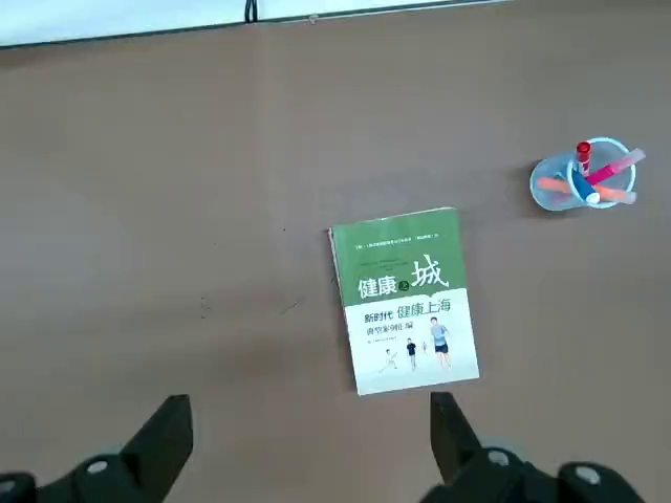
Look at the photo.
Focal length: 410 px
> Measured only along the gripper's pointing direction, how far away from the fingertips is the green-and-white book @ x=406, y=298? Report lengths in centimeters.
40.4 centimeters
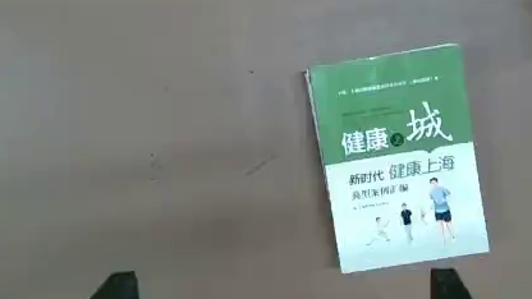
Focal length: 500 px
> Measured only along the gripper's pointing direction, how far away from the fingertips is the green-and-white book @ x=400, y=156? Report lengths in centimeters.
40.4 centimeters
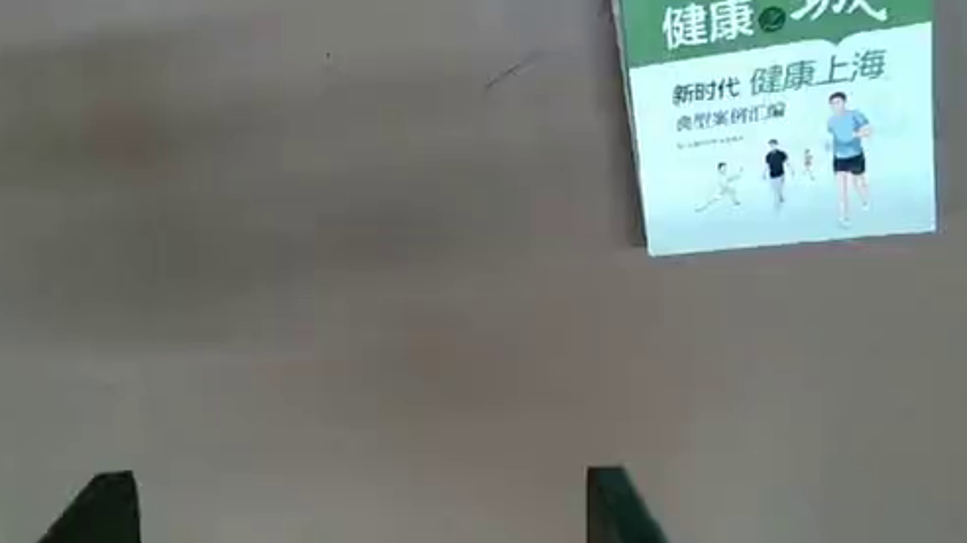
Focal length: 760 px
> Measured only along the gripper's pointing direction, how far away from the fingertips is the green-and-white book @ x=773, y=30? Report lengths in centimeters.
31.6 centimeters
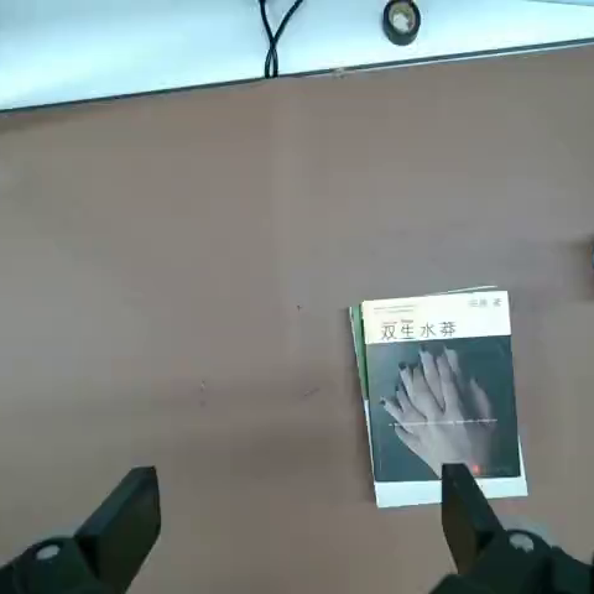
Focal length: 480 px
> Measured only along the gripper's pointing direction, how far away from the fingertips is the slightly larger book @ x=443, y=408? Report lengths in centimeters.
38.0 centimeters
